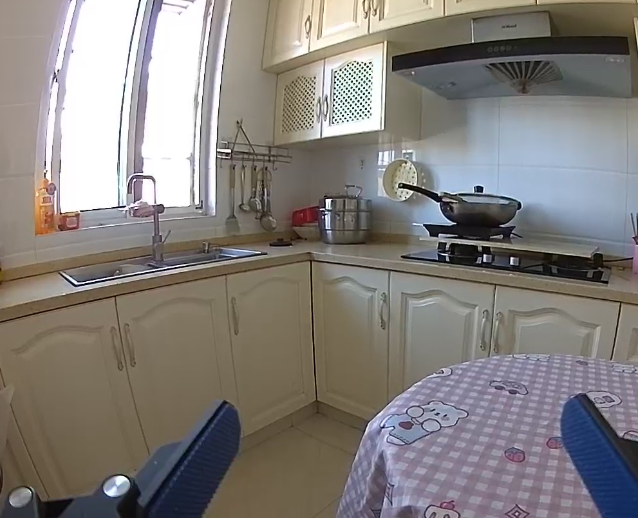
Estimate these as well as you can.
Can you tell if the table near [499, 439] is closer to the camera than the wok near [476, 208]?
yes
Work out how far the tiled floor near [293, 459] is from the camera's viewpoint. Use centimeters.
around 146.2cm
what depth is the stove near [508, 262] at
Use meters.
around 1.253m
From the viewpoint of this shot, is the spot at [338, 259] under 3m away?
yes
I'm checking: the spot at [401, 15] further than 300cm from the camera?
no
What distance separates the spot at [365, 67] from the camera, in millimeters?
around 1737mm
